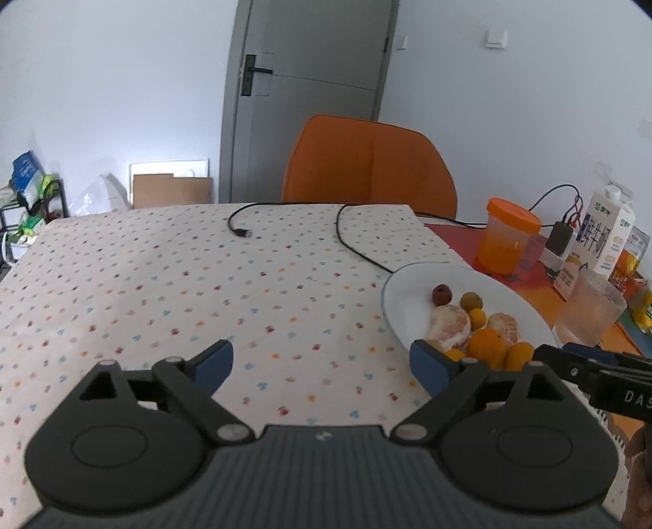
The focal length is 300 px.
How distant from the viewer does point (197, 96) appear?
50.65 inches

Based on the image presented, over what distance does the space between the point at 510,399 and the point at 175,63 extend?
1738mm

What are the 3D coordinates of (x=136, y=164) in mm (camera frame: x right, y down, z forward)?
(-1030, -590, 1354)

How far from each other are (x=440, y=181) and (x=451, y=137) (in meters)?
0.523

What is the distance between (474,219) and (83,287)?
3.848 feet

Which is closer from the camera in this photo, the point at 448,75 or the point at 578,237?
the point at 578,237

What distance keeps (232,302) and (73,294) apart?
0.631ft

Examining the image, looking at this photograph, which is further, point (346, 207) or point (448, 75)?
point (448, 75)

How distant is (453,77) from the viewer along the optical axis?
1009 millimetres

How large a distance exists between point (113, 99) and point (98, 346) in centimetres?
160.7

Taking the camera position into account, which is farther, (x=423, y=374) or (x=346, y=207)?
(x=346, y=207)

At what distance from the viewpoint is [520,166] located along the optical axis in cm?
81.1

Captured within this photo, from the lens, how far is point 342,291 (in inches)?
13.29

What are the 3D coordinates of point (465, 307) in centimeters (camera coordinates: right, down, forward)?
(16.0, 4.0, 31.9)

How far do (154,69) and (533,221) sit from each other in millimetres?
1698

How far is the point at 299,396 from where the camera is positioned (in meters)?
0.219

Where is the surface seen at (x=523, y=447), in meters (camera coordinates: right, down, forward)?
(0.042, 0.037, 0.047)

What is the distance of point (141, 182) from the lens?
53.94 inches

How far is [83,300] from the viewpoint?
25.0 cm

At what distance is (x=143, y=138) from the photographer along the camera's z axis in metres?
1.302

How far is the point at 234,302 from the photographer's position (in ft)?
0.969

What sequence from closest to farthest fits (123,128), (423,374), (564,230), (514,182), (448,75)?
(423,374), (564,230), (514,182), (448,75), (123,128)

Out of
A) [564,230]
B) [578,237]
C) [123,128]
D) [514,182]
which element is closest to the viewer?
[578,237]
